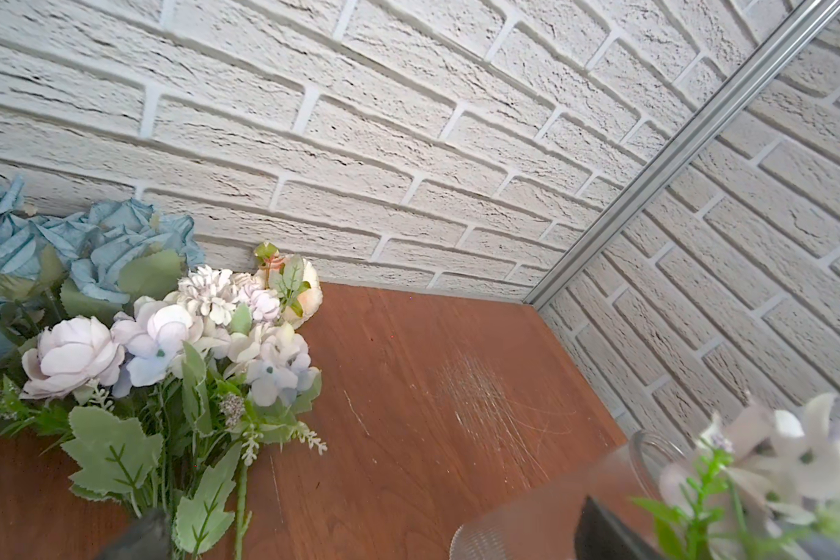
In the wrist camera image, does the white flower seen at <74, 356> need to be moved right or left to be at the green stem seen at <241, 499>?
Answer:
right
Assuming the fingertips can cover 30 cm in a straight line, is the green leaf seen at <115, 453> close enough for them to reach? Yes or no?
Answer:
yes
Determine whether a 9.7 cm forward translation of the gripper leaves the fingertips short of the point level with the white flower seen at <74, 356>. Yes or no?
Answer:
yes
